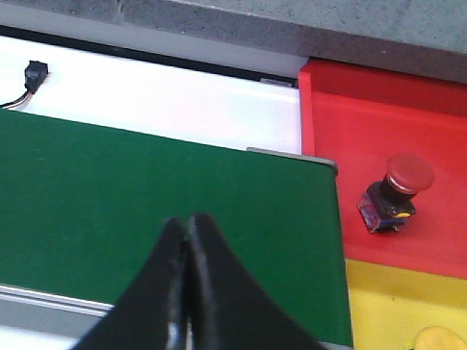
Is the red tray located at x=365, y=115 lost if only the left half of the frame is kept? Format: JSON
=> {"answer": "yes"}
If y increases upward from the bottom of the image, is the y of the red button located at x=410, y=173 minus the y of the yellow cap located at x=438, y=346 negative or positive? Format: JSON
=> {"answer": "positive"}
To move the red tray located at x=365, y=115 toward the middle of the image, do I slide it right or left? Format: JSON
=> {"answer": "left"}
Printing this photo line by line beginning at the top, would the red button located at x=410, y=173 start printing later than the yellow cap located at x=438, y=346? Format: JSON
=> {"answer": "no"}
To reach the yellow tray located at x=395, y=303 from the image centre, should the gripper move away from or towards the image's left edge? Format: JSON
=> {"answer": "away from"}
